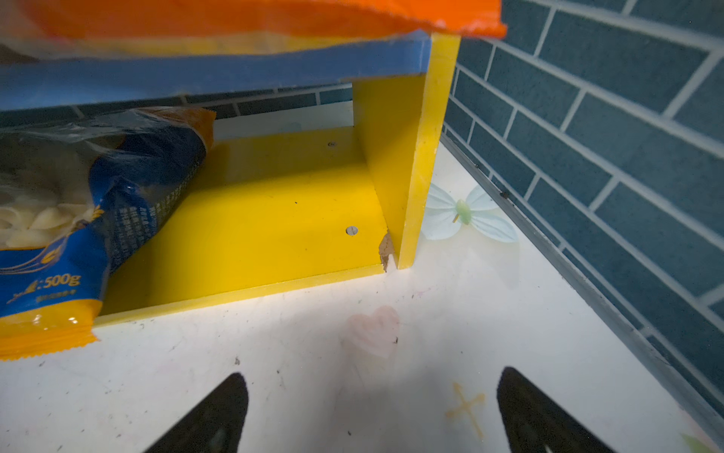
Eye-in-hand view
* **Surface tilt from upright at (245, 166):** 89 degrees
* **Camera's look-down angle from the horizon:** 47 degrees
